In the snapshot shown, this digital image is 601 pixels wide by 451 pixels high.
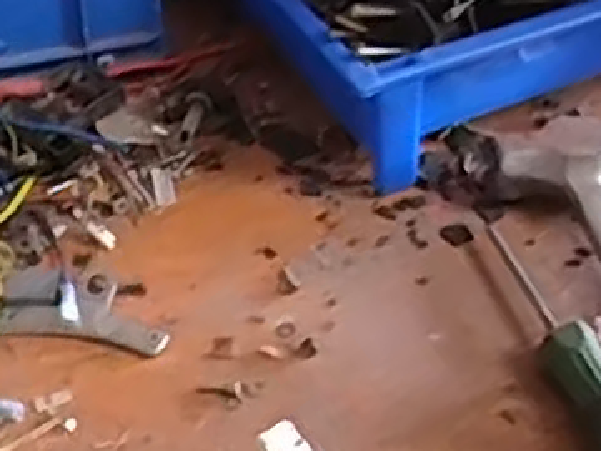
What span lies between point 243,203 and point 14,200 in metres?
0.12

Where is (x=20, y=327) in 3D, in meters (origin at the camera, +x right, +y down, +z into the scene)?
(-0.135, 0.049, 0.523)

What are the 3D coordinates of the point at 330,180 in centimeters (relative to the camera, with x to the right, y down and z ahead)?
(1.7, -2.5, 60.8)

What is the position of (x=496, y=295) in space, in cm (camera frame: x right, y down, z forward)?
(9.7, 3.4, 54.3)

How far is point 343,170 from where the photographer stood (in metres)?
0.61

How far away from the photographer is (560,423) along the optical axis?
48.7 centimetres

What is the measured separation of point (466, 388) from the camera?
50.7 centimetres

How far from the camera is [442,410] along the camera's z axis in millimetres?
500

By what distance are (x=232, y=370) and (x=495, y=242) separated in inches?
5.95

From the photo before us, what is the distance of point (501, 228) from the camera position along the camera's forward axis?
58.7 cm

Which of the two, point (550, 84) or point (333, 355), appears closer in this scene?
point (333, 355)

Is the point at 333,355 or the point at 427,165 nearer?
the point at 333,355

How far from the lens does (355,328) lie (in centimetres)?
53.0

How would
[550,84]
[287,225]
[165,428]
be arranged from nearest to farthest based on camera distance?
[165,428] → [287,225] → [550,84]

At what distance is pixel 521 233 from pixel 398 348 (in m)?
0.11

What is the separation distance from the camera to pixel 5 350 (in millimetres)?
518

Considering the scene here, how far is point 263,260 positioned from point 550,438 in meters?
0.17

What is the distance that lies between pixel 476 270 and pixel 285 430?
0.525 ft

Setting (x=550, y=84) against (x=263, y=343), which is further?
(x=550, y=84)

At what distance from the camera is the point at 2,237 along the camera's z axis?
0.57 metres

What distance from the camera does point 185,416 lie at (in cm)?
49.4

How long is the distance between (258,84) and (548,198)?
0.639 ft

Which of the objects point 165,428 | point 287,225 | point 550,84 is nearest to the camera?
point 165,428
